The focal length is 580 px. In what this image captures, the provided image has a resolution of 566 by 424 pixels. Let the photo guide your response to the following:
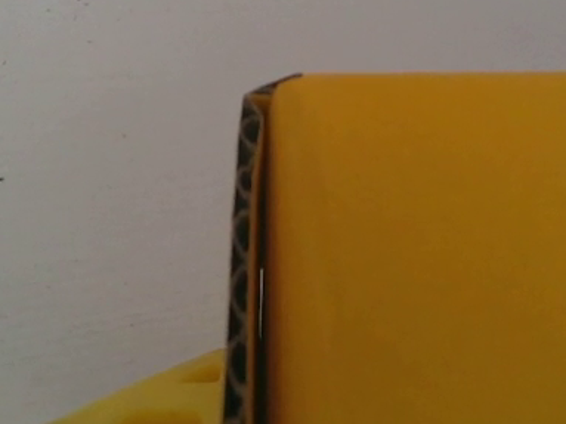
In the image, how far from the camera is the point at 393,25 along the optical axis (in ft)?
0.71

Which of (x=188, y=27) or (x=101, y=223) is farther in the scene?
(x=188, y=27)

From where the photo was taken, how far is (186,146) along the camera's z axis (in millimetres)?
181

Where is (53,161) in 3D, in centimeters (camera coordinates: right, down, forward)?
(-6.9, -1.5, 16.8)

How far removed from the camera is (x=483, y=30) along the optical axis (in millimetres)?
228

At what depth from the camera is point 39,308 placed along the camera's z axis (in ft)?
0.52

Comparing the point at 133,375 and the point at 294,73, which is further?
the point at 294,73

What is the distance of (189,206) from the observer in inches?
6.97

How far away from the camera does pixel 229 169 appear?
183 mm

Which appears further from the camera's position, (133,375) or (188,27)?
(188,27)

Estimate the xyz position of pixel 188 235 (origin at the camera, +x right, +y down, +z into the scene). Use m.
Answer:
(-0.029, 0.007, 0.175)

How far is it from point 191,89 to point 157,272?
0.06m

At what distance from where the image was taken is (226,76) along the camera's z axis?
0.627ft

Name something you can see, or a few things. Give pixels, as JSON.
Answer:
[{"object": "paper box", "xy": [485, 299]}]

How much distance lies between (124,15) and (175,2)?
18mm

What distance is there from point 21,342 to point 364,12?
16.1 cm

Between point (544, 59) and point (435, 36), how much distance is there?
0.05m

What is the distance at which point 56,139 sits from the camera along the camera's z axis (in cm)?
17.0
